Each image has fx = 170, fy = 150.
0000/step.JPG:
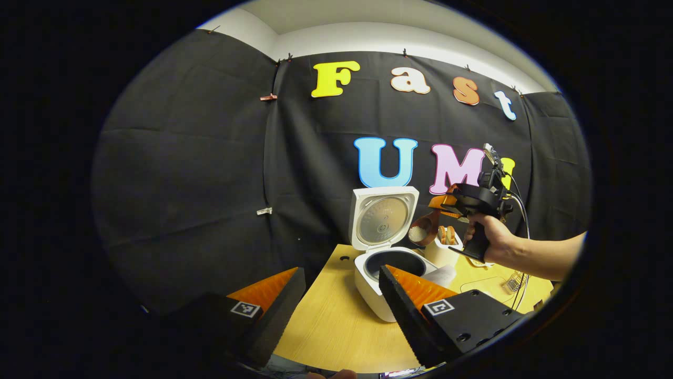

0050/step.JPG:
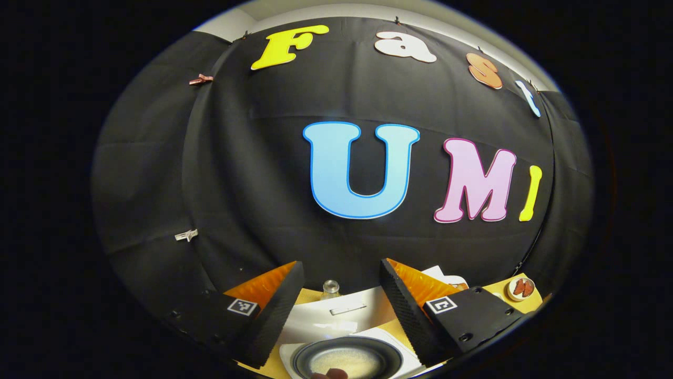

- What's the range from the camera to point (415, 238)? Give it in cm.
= 46.2
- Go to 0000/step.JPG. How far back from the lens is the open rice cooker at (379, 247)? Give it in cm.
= 57.9
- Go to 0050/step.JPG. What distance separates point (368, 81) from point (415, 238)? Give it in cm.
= 55.8
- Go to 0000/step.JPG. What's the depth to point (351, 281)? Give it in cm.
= 58.7
